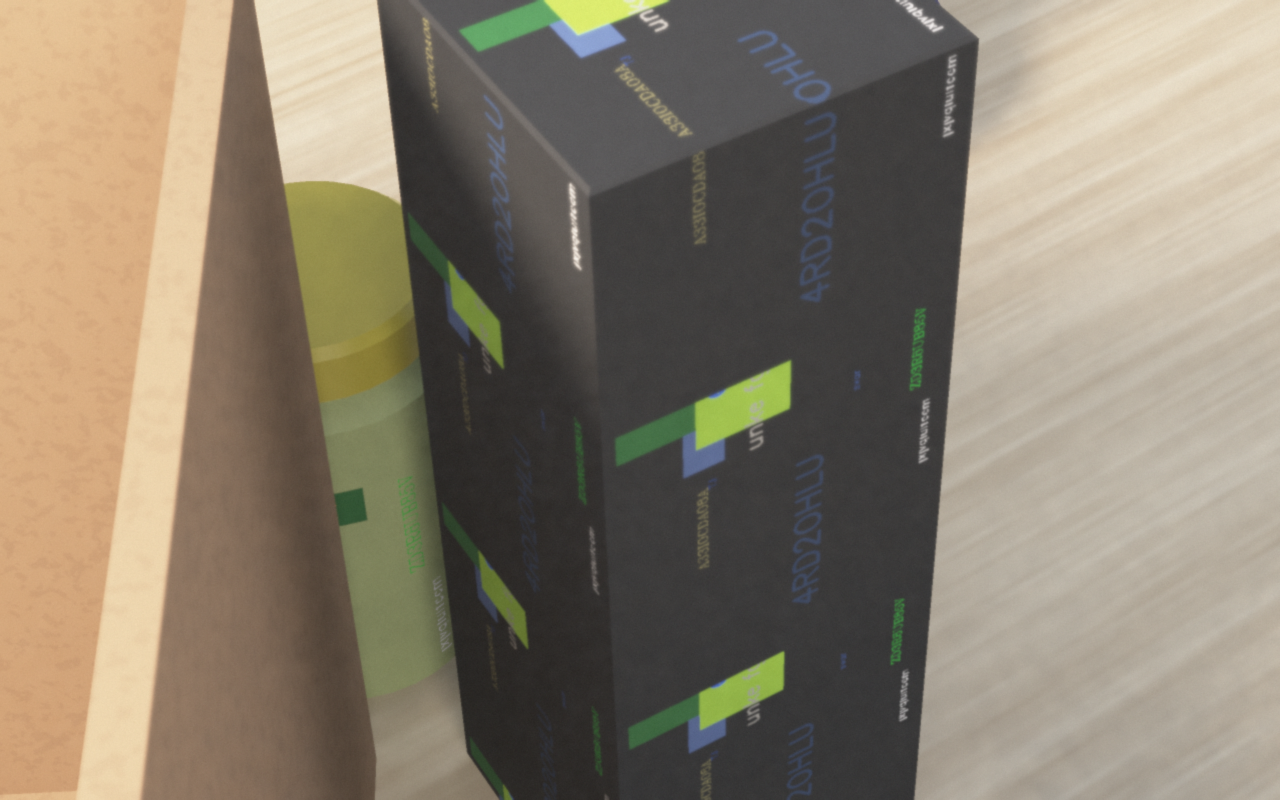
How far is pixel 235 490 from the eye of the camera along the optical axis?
37.2cm

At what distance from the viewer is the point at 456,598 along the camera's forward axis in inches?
20.54

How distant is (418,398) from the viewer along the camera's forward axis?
0.517 m

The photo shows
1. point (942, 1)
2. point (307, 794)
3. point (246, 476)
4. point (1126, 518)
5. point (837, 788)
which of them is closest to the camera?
point (246, 476)

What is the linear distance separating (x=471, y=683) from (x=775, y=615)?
0.096m

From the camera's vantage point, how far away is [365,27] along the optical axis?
756mm

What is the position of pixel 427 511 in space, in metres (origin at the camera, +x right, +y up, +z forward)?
(-0.045, -0.024, 0.540)

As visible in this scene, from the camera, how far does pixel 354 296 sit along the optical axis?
509 millimetres

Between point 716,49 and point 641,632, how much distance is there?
0.109 meters

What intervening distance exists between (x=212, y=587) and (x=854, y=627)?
0.168 metres

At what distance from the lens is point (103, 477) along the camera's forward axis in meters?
0.488

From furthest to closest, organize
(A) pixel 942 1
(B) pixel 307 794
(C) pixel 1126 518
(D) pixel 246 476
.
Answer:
(A) pixel 942 1 > (C) pixel 1126 518 > (B) pixel 307 794 > (D) pixel 246 476

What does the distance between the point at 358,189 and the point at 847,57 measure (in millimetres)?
167

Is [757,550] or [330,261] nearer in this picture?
[757,550]

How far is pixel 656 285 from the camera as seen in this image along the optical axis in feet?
1.285

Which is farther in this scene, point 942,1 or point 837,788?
point 942,1

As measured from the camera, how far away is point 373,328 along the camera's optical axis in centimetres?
50.3

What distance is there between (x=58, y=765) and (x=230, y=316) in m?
0.207

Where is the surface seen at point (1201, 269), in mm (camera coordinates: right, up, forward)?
(148, 34, 671)

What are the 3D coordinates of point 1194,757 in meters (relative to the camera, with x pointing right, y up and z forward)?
(0.122, -0.078, 0.559)

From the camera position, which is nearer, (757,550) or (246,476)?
(246,476)

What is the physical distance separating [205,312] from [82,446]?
0.139m

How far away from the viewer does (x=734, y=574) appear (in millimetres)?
450
